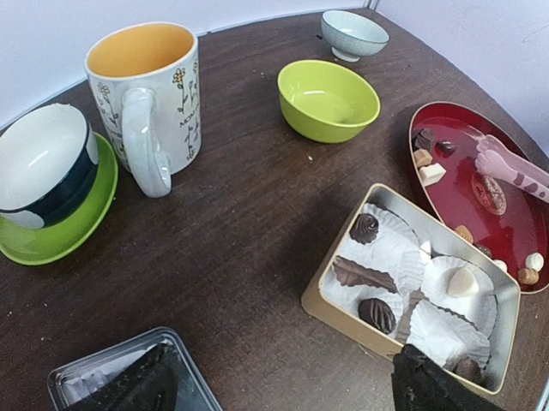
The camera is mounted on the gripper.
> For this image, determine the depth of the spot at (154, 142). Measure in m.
0.181
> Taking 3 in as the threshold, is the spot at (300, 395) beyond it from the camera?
yep
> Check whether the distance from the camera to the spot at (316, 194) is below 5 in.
nope
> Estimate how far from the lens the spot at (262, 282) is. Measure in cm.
22.8
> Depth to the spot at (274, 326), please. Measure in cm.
21.3
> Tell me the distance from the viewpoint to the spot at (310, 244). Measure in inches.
9.9
